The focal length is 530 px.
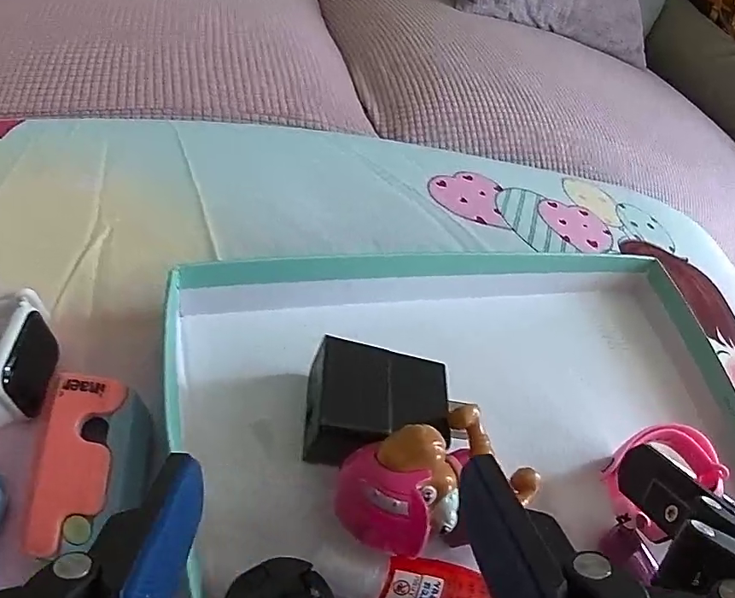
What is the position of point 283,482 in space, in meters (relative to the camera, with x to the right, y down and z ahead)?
(-0.031, 0.069, 0.187)

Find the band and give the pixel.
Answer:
(671, 452)

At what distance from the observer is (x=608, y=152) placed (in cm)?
50.4

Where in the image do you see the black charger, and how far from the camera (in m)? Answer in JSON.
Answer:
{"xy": [373, 401], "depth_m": 0.186}

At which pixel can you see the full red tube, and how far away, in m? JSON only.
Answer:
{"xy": [440, 597], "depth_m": 0.153}

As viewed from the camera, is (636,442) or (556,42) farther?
(556,42)

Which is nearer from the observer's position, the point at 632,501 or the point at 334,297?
the point at 632,501

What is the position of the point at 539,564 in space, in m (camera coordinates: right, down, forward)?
(0.030, 0.044, 0.077)

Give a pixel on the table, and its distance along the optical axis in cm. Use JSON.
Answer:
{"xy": [72, 204], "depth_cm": 24.6}

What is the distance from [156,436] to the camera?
181 millimetres

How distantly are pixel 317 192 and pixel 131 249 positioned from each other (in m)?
0.114

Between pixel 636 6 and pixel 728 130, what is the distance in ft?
0.931

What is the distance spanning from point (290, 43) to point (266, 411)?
1.318ft

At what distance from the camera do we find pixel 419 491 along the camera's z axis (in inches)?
6.04

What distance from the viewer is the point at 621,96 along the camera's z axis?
2.068 feet

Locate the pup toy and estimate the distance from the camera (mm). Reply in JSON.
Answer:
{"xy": [399, 495], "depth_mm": 150}

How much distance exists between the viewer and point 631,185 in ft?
1.625

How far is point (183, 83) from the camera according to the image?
0.374 metres

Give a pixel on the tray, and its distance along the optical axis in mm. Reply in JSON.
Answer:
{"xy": [415, 269], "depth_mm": 248}

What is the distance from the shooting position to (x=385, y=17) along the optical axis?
619 mm

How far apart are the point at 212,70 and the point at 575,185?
1.039ft

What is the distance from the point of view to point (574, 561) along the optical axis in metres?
0.077
